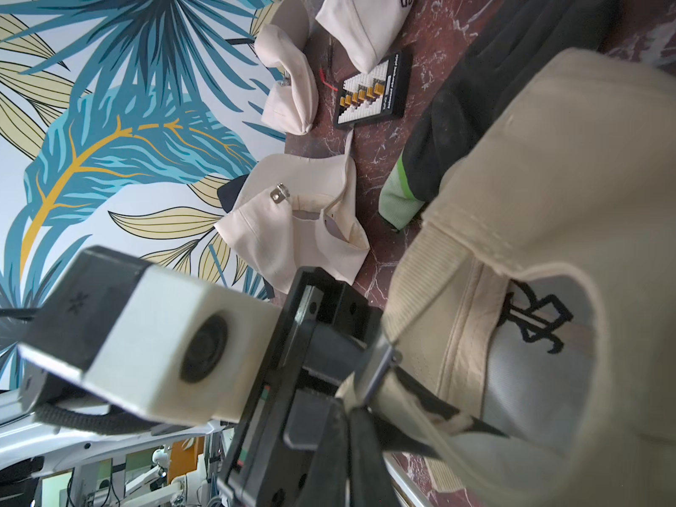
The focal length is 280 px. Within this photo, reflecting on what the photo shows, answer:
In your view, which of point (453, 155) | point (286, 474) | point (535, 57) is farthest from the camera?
point (453, 155)

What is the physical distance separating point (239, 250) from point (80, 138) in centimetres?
44.3

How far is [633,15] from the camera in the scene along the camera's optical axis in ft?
0.562

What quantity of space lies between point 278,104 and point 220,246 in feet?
1.167

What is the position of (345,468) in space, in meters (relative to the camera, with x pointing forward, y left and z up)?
(0.067, -0.002, -0.047)

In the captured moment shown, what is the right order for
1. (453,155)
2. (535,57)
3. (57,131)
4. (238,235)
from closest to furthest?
1. (535,57)
2. (453,155)
3. (238,235)
4. (57,131)

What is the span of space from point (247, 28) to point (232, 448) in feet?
2.656

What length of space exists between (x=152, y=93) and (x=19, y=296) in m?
0.448

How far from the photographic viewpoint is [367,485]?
61 millimetres

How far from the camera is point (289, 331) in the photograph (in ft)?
0.469

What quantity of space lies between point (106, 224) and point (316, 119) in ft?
1.569

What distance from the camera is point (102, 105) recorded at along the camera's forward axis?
1.852ft

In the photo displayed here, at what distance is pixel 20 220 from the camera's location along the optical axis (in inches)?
21.10

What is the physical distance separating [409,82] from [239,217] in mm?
265

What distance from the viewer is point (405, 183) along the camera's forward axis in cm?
30.0

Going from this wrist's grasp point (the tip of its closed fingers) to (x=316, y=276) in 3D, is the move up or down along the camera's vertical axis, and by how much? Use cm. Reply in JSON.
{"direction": "up", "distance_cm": 3.8}

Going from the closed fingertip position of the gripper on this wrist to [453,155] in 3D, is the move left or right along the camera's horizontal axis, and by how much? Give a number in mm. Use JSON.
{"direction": "right", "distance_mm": 104}

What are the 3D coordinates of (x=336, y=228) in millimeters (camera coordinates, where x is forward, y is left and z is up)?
(378, 2, 32)

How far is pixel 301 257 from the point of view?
0.427 meters

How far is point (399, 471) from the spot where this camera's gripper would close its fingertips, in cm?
30.2

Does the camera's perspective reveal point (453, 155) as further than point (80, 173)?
No

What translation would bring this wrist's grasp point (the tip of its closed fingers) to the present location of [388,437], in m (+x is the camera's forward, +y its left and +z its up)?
(0.000, -0.014, -0.008)

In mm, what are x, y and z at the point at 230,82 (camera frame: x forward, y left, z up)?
(671, 254, 375)

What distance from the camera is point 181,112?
24.92 inches

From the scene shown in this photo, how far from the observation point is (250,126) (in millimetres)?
710

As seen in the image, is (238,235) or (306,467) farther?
(238,235)

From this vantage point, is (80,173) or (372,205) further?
(80,173)
